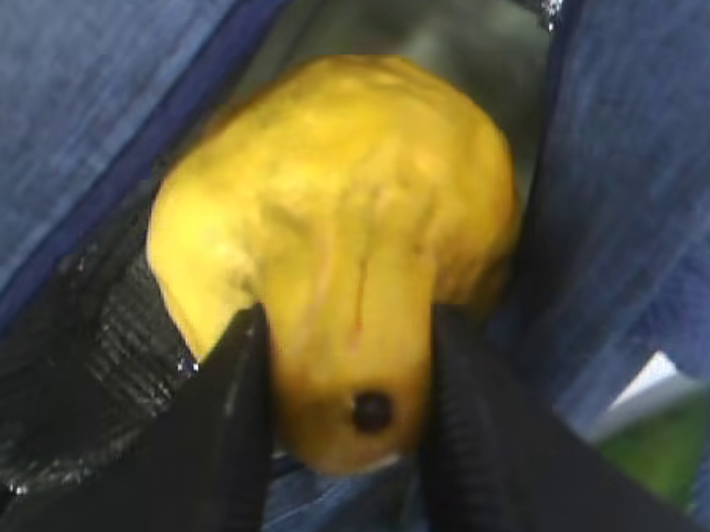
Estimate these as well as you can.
The estimated depth of pixel (72, 28) from the camera is 5 inches.
The estimated depth of pixel (576, 459) from the camera is 3 inches.
The estimated depth of pixel (482, 367) from the camera is 4 inches.
The estimated depth of pixel (38, 127) from the camera is 5 inches.
The estimated depth of pixel (209, 337) from the camera is 5 inches.
The estimated depth of pixel (56, 49) from the camera is 5 inches.
The depth of pixel (355, 429) is 4 inches.
